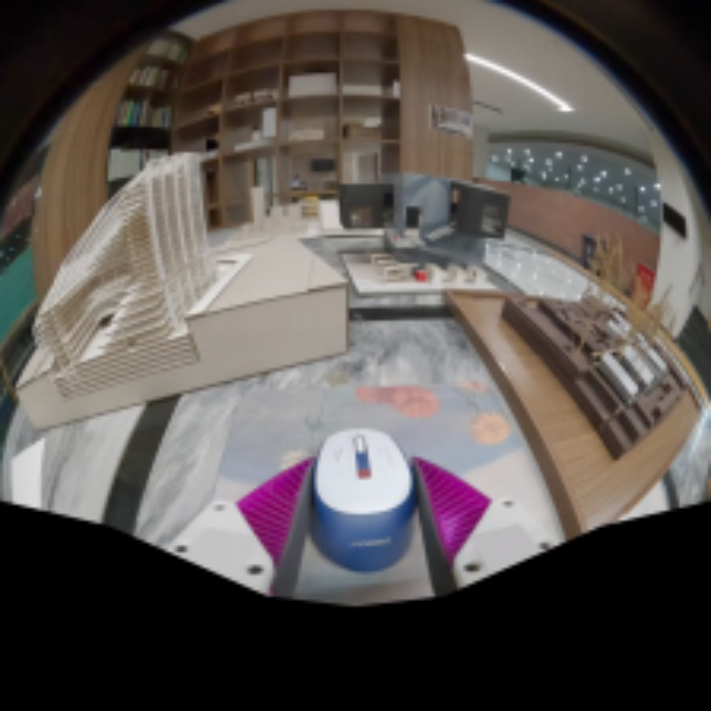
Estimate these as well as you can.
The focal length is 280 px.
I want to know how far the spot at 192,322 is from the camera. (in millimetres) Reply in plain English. From the lens, the spot at 192,322 is about 232 millimetres away.
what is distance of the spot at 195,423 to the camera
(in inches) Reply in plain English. The spot at 195,423 has a depth from the camera of 9.2 inches.
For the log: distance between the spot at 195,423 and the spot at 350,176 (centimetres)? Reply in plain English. From the spot at 195,423 to the spot at 350,176 it is 629.3 centimetres.
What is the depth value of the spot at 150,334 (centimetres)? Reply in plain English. The spot at 150,334 has a depth from the camera of 21.9 centimetres.
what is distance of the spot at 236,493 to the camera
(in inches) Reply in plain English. The spot at 236,493 sits 7.0 inches from the camera.
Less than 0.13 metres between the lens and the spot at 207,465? no
